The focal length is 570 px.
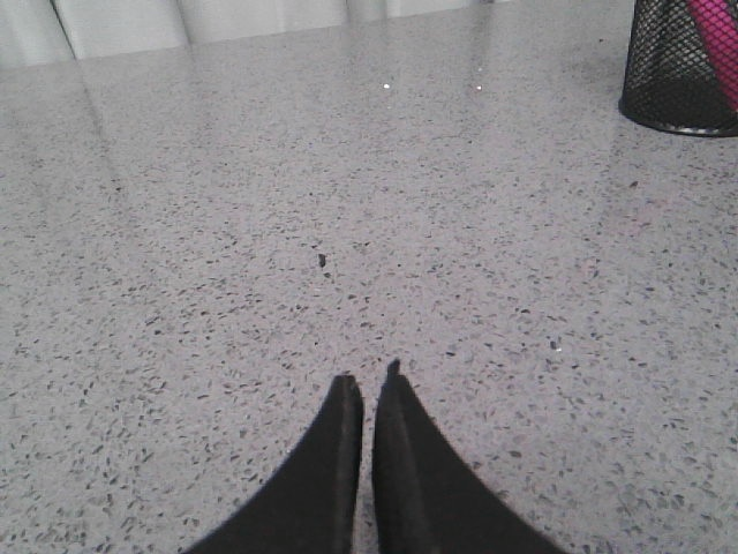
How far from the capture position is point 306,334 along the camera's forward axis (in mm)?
199

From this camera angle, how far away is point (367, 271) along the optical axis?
0.226 meters

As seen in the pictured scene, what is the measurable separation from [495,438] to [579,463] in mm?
22

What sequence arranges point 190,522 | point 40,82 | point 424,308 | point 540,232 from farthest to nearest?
point 40,82 > point 540,232 > point 424,308 > point 190,522

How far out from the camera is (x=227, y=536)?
2.43 inches

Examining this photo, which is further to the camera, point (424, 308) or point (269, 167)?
point (269, 167)

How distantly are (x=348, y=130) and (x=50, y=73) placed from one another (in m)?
0.319

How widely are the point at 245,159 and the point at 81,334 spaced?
145mm

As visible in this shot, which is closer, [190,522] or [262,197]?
[190,522]

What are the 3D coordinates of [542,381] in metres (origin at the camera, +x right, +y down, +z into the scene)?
(0.052, 0.039, 0.173)

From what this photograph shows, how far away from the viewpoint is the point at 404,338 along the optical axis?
7.62 inches

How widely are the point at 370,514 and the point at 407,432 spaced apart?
69mm

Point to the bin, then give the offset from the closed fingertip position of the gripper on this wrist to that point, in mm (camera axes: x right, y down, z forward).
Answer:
(682, 70), offset (158, -125, 174)

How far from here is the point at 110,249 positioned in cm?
25.7

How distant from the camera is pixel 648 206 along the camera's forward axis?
0.810 ft

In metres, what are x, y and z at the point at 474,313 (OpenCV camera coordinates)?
(0.037, 0.021, 0.201)

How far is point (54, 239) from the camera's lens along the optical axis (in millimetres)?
269

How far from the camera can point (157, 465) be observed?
0.161m
